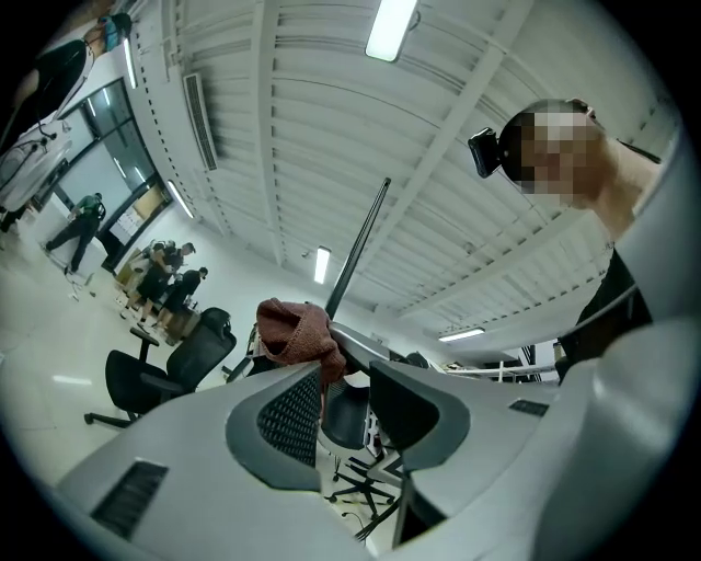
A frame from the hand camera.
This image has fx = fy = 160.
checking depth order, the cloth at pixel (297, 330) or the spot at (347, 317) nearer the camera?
cloth at pixel (297, 330)
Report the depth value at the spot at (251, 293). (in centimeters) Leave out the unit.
343.5
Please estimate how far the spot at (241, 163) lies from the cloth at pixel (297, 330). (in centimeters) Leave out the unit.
277.8
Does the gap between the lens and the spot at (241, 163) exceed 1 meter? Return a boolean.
True
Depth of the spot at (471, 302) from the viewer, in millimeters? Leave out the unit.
2532
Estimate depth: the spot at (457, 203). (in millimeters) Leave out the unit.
1368
